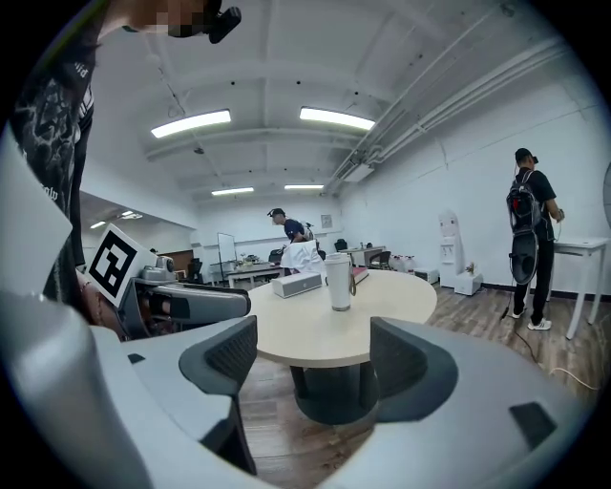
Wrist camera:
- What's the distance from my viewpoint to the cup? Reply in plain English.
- Looks like 0.47 m.
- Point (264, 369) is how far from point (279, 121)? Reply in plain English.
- It's about 3.99 m.
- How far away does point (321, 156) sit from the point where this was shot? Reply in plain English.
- Close to 3.76 m.
